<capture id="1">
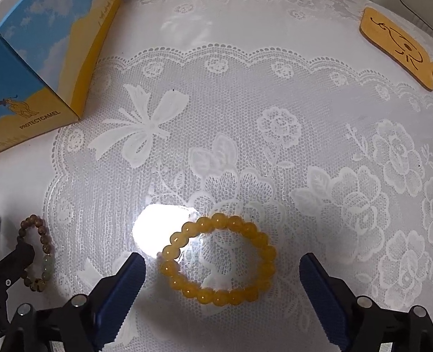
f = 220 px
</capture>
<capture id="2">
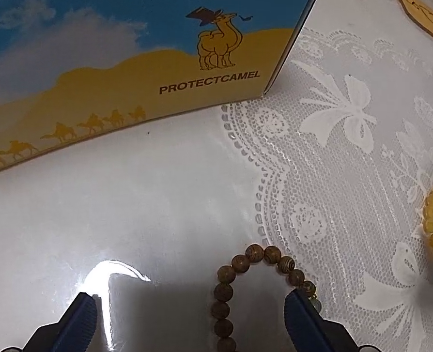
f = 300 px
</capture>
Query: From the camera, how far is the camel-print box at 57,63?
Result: approximately 9.2 cm
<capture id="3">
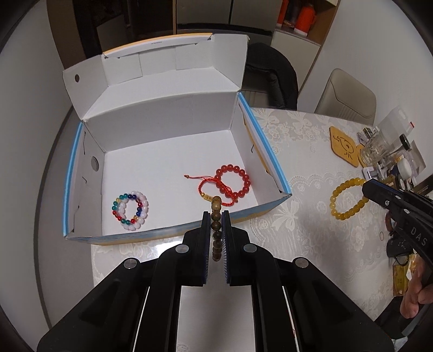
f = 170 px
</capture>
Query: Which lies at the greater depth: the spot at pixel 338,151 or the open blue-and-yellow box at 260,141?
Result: the spot at pixel 338,151
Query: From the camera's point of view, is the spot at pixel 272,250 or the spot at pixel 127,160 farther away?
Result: the spot at pixel 127,160
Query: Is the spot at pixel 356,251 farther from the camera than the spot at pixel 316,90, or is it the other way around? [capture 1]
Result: the spot at pixel 316,90
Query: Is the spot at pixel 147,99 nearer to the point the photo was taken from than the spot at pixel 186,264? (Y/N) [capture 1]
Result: N
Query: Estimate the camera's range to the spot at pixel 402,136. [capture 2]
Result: approximately 19.0 cm
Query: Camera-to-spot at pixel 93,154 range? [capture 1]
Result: approximately 15.3 cm
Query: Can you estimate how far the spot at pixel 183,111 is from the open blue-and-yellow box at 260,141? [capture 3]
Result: approximately 16.8 cm
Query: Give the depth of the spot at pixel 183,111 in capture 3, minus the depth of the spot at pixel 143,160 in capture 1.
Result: 16.7 cm
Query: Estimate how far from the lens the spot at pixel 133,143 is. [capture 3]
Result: approximately 35.4 cm
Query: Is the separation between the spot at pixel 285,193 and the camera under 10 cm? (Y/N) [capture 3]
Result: N
